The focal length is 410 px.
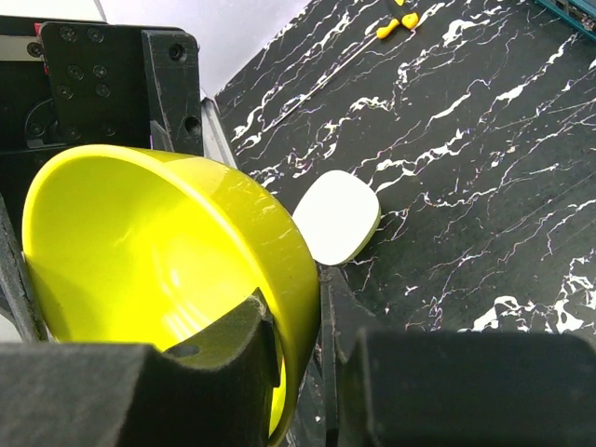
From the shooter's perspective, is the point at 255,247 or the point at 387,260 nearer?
the point at 255,247

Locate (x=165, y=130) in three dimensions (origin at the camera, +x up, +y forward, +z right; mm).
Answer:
(42, 186, -60)

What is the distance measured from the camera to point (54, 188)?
0.13m

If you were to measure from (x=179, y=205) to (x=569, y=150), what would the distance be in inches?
15.51

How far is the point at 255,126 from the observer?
26.08 inches

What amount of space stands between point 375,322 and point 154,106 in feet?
0.51

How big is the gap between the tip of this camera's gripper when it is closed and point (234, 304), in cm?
3.2

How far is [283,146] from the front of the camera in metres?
0.61

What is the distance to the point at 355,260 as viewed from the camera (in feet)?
1.59

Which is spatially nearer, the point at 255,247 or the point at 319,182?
the point at 255,247

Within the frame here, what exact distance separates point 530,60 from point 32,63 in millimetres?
463

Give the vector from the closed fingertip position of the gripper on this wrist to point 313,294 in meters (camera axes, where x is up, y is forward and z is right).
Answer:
(-0.002, -0.031, 0.002)

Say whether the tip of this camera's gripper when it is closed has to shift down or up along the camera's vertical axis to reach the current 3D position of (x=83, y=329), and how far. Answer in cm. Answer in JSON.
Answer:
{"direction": "down", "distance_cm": 2.1}

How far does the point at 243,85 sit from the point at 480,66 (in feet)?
1.32

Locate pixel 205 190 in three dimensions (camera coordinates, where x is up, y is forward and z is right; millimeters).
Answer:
(8, 104, -23)

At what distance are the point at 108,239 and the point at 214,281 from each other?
0.04 meters

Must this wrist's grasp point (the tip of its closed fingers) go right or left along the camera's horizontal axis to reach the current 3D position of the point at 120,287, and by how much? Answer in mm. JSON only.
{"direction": "left", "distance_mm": 72}

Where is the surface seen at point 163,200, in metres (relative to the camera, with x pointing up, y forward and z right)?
(0.008, 0.152, -0.049)

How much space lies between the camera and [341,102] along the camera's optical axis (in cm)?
57.1

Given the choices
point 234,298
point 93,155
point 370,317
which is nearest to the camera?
point 370,317

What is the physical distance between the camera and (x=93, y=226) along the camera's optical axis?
15.1 centimetres

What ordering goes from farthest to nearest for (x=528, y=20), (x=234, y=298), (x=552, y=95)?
1. (x=528, y=20)
2. (x=552, y=95)
3. (x=234, y=298)

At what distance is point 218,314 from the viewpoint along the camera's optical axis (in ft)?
0.54

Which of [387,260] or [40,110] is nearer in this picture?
[40,110]

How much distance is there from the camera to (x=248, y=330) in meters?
0.09

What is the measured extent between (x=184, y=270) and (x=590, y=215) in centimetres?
37.1

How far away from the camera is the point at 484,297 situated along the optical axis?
1.274 ft
